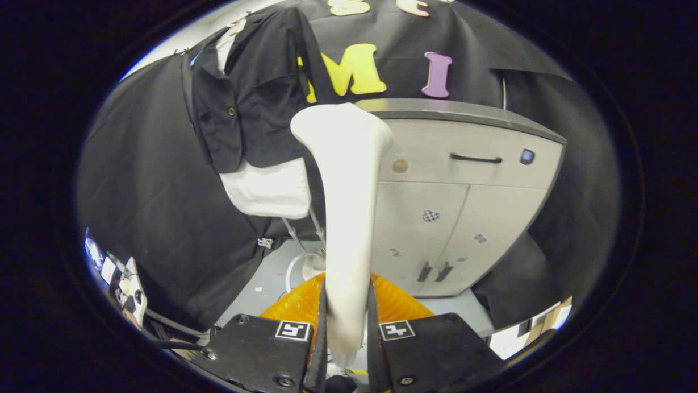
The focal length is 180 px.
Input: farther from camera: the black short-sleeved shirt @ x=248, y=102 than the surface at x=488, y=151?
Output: yes
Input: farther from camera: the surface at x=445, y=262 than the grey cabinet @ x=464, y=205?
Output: yes
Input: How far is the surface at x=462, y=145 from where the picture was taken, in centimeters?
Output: 27.8 centimeters or so.
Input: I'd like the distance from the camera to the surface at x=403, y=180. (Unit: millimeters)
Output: Roughly 359 millimeters.
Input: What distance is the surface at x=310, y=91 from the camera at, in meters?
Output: It's roughly 0.679 meters from the lens.
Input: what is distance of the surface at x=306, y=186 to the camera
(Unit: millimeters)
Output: It's 449 millimeters away.
